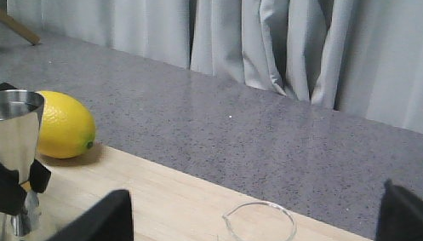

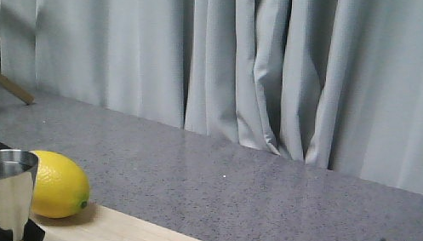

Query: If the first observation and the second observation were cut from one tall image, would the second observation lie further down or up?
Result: up
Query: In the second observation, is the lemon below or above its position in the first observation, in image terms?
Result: below
